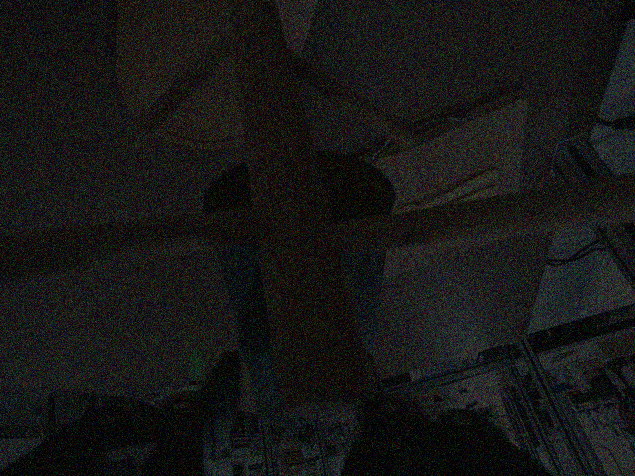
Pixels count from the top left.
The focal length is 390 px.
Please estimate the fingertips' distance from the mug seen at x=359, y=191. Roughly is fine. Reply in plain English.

The mug seen at x=359, y=191 is located 87 mm from the end effector's fingertips.

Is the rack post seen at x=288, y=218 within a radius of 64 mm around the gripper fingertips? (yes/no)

No

